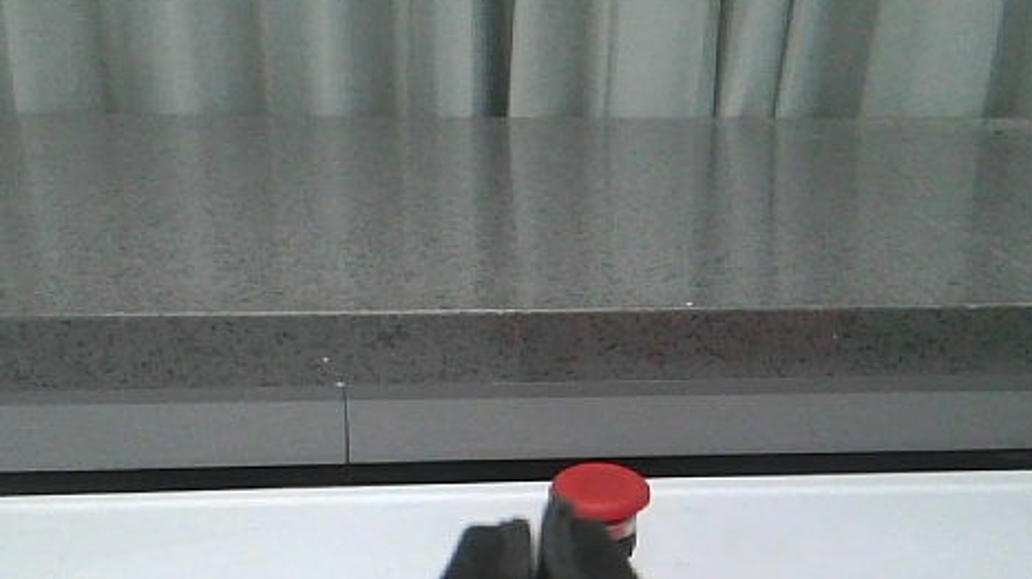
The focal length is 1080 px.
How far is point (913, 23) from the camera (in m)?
1.123
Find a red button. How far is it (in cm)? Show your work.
Pixel: (606, 491)
Edges: (552, 481), (648, 500)
Size in the image = sqrt((648 - 552)**2 + (500 - 481)**2) = 98 px
Real size ~ 3.7 cm
Distance from the camera = focal length * real size / size in the image = 1080 * 3.7 / 98 = 40.8 cm
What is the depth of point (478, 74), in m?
1.077
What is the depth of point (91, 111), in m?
1.081
